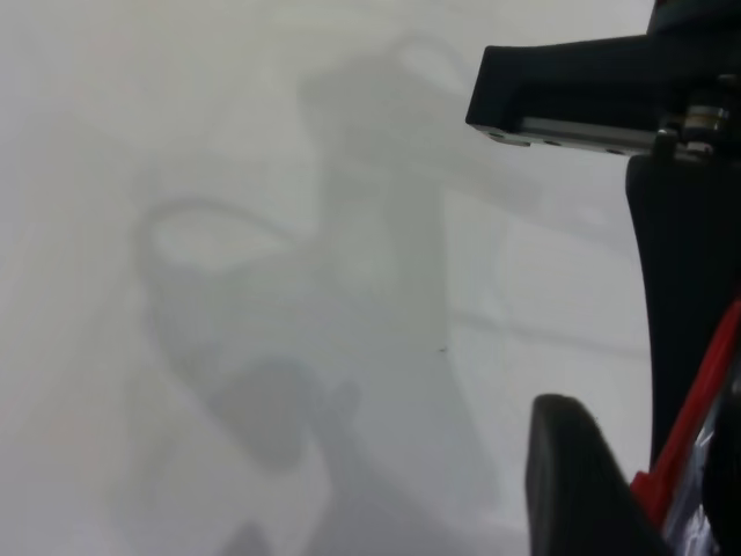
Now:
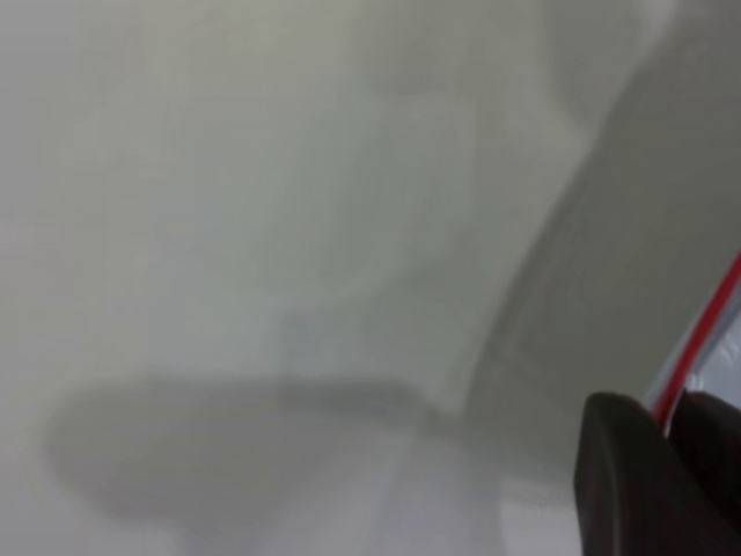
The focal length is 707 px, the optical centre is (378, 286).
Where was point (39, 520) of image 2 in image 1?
out of view
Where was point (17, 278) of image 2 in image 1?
out of view
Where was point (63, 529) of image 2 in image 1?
out of view
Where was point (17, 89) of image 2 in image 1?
out of view
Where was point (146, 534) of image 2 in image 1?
out of view
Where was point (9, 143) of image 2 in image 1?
out of view
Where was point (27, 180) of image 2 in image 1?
out of view
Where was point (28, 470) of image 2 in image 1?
out of view
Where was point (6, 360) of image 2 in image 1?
out of view
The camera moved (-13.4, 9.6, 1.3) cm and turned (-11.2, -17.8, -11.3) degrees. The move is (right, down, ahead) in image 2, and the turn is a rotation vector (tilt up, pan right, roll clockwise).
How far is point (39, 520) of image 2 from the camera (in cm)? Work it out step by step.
In image 1: out of view, so can't triangulate
Depth ≈ 16.7 cm
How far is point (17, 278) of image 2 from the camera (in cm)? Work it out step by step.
In image 1: out of view, so can't triangulate
Depth ≈ 17.4 cm
